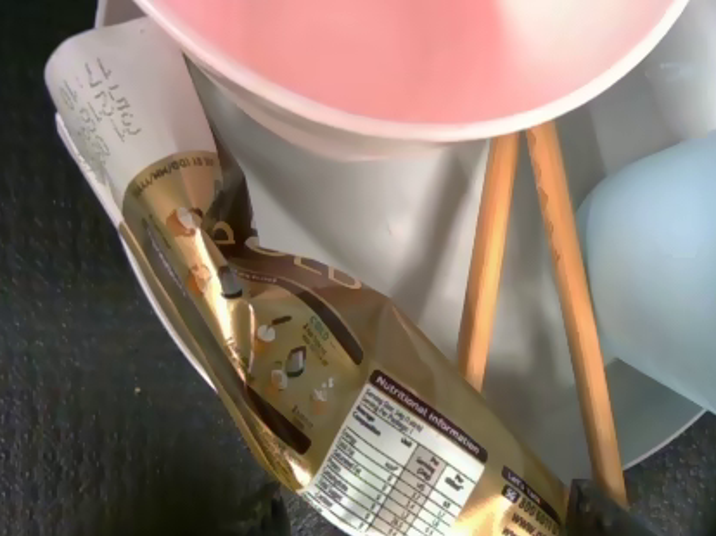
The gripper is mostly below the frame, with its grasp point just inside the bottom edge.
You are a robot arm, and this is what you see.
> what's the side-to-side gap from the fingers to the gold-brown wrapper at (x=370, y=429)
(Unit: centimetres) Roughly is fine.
left 1
